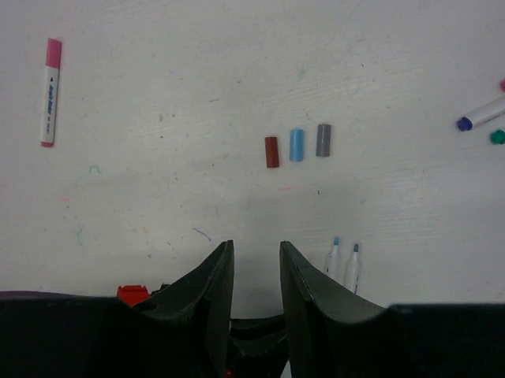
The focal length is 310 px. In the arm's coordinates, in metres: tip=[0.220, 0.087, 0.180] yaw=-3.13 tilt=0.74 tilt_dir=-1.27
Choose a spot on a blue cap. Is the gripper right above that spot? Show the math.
Blue cap: pixel (297, 133)
Where the gripper would land: (299, 183)
Offset right in the image: about -0.002 m
Offset up in the image: about 0.050 m
Image right, in the arm's axes = (cos(yaw), sin(yaw)) = (cos(-3.13), sin(-3.13)) = (-1.000, -0.012)
Image up, in the arm's axes = (-sin(yaw), cos(yaw)) = (0.012, -1.000)
Move = offset right * image right + offset up * image up = -0.002 * (-1.000, -0.012) + 0.050 * (0.012, -1.000) = (0.003, -0.050) m
Target = tip + move = (0.220, 0.087) + (0.003, -0.050) = (0.223, 0.037) m
Distance to move = sqrt(0.003^2 + (-0.050)^2) = 0.050 m
Lined up (within 0.02 m)? 0.050 >= 0.02, so no
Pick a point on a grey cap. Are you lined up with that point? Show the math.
Grey cap: pixel (323, 145)
Where the gripper would land: (299, 183)
Offset right in the image: about 0.022 m
Offset up in the image: about 0.039 m
Image right, in the arm's axes = (cos(yaw), sin(yaw)) = (cos(-3.13), sin(-3.13)) = (-1.000, -0.012)
Image up, in the arm's axes = (-sin(yaw), cos(yaw)) = (0.012, -1.000)
Move = offset right * image right + offset up * image up = 0.022 * (-1.000, -0.012) + 0.039 * (0.012, -1.000) = (-0.022, -0.039) m
Target = tip + move = (0.220, 0.087) + (-0.022, -0.039) = (0.198, 0.048) m
Distance to move = sqrt((-0.022)^2 + (-0.039)^2) = 0.045 m
Lined up (within 0.02 m)? 0.045 >= 0.02, so no
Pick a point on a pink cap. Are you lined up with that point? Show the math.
Pink cap: pixel (53, 55)
Where the gripper would land: (299, 183)
Offset right in the image: about -0.278 m
Offset up in the image: about 0.138 m
Image right, in the arm's axes = (cos(yaw), sin(yaw)) = (cos(-3.13), sin(-3.13)) = (-1.000, -0.012)
Image up, in the arm's axes = (-sin(yaw), cos(yaw)) = (0.012, -1.000)
Move = offset right * image right + offset up * image up = -0.278 * (-1.000, -0.012) + 0.138 * (0.012, -1.000) = (0.280, -0.135) m
Target = tip + move = (0.220, 0.087) + (0.280, -0.135) = (0.500, -0.048) m
Distance to move = sqrt(0.280^2 + (-0.135)^2) = 0.311 m
Lined up (within 0.02 m)? 0.311 >= 0.02, so no
